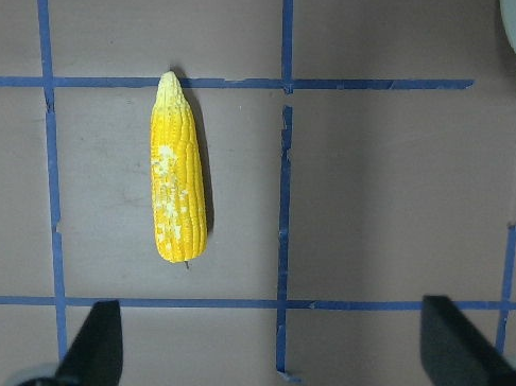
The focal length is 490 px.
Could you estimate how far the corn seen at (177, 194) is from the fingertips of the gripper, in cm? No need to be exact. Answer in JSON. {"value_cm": 31}
